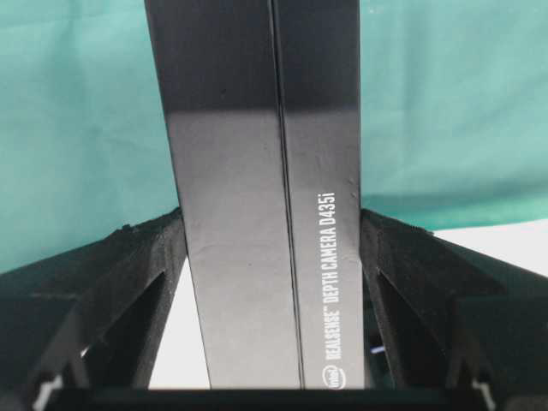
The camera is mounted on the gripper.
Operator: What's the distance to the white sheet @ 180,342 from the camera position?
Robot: 56.8 cm
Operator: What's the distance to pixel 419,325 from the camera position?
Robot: 13.0 cm
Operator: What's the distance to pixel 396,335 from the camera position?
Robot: 13.0 cm
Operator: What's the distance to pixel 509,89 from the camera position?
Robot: 47.2 cm
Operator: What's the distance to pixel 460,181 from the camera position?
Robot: 50.8 cm
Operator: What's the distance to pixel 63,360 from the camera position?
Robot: 9.2 cm
